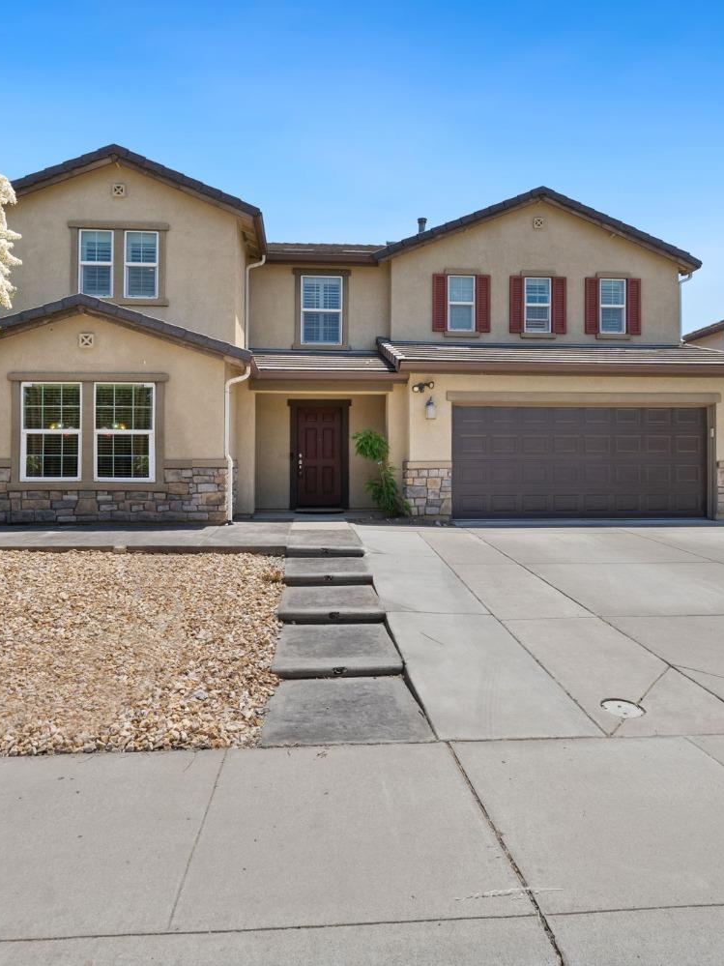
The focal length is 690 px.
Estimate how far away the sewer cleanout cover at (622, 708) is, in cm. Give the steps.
Endpoints: (599, 703), (644, 713)
True span ~ 30.0 cm
Apparent span = sqrt((644 - 599)**2 + (713 - 703)**2) = 46 px
Depth = focal length * true span / apparent span = 690 * 30.0 / 46 = 450.0 cm
